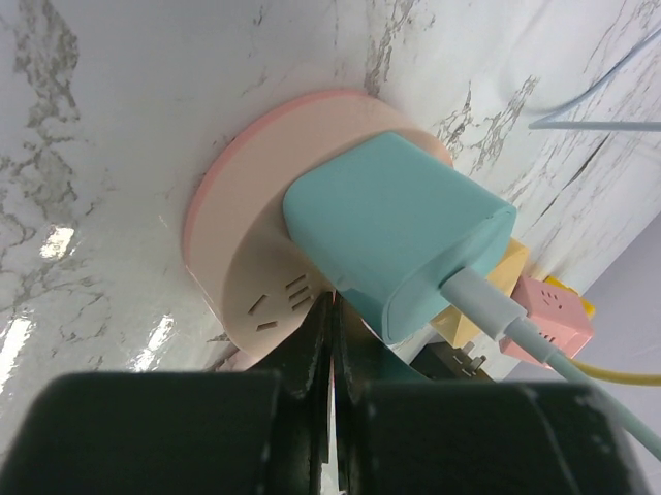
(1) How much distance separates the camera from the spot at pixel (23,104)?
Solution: Looks like 8.6 cm.
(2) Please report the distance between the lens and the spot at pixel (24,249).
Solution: Roughly 10.4 cm.
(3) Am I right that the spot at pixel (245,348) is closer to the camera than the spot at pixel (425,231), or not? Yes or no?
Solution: No
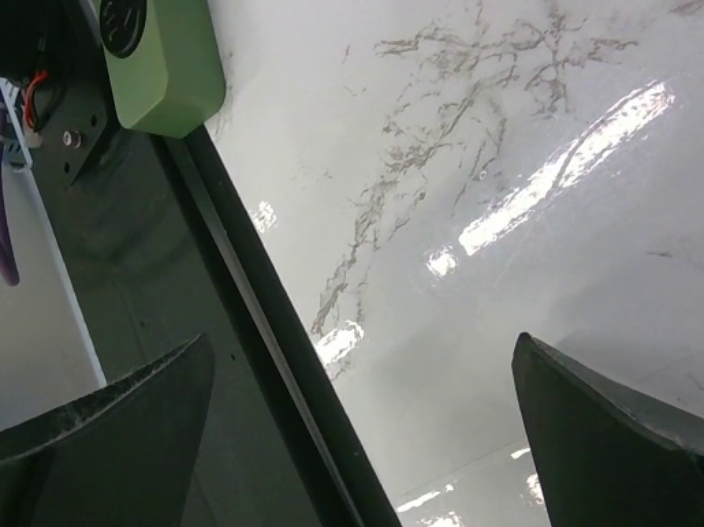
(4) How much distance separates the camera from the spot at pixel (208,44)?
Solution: Looks like 24.3 cm.
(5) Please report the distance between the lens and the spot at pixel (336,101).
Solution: Roughly 20.6 cm.
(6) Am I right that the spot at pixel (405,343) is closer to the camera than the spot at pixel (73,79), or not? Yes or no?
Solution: Yes
